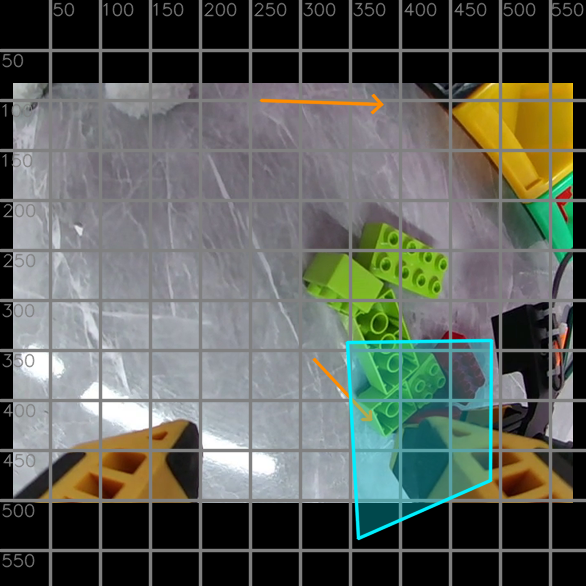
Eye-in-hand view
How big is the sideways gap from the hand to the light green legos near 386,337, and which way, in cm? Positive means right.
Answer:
4.6
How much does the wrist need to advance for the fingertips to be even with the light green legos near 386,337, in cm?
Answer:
10.9
